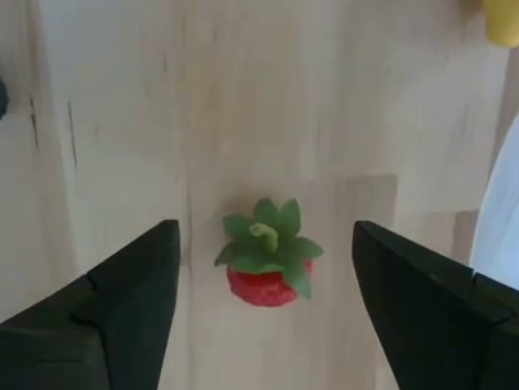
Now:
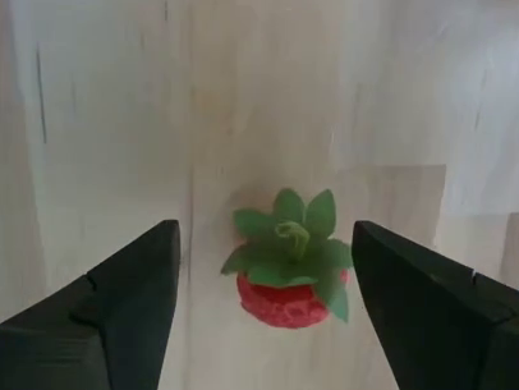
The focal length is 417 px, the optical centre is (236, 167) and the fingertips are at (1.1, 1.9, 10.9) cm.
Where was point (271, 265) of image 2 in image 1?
[251, 257]
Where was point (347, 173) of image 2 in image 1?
[315, 182]
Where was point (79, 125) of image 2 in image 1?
[101, 153]
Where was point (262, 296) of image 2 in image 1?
[245, 281]
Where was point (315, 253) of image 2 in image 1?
[286, 248]
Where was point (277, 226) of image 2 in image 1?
[250, 227]
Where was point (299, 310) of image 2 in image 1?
[273, 291]
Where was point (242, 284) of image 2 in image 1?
[230, 272]
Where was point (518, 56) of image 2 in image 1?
[449, 86]
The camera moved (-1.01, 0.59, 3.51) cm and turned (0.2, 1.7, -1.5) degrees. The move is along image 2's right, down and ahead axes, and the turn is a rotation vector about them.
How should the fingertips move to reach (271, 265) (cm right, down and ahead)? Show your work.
Same point in image 1: (251, 257)
Lens distortion: small
Without the rotation = (251, 257) rotated by (-0.2, -1.7, 1.5) degrees = (236, 259)
Shift in x = 236 - 271 = -35 px
Pixels from centre = 236 - 236 = 0 px
Depth = (focal length * move right - pixels from centre * move ahead) / shift = (417 * (-1.01) - 0 * 3.51) / (-35) = (-421.17 - 0) / (-35) = -421.17 / (-35) = 12.0 cm
Right of the camera = (x - centre x) * depth / focal length = (271 - 236) * 12.0 / 417 = 1.0 cm
Down from the camera = (y - centre y) * depth / focal length = (265 - 167) * 12.0 / 417 = 2.8 cm
From the fingertips = (right, down, depth) - fingertips = (1.0, 2.8, 12.0) - (1.1, 1.9, 10.9) = (-0.1, 0.9, 1.1) cm
If I closed now, would that point be between the fingertips? maybe
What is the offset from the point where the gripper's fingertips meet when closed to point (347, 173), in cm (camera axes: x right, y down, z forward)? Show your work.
Same point in image 1: (315, 182)
Lens distortion: small
Without the rotation = (315, 182) rotated by (-0.2, -1.7, 1.5) degrees = (302, 185)
Shift in x = 302 - 347 = -45 px
Pixels from centre = 302 - 236 = 66 px
Depth = (focal length * move right - pixels from centre * move ahead) / shift = (417 * (-1.01) - 66 * 3.51) / (-45) = (-421.17 - 231.66) / (-45) = -652.83 / (-45) = 14.5 cm
Right of the camera = (x - centre x) * depth / focal length = (347 - 236) * 14.5 / 417 = 3.9 cm
Down from the camera = (y - centre y) * depth / focal length = (173 - 167) * 14.5 / 417 = 0.2 cm
From the fingertips = (right, down, depth) - fingertips = (3.9, 0.2, 14.5) - (1.1, 1.9, 10.9) = (2.8, -1.7, 3.6) cm
If I closed now, would that point be between the fingertips? no
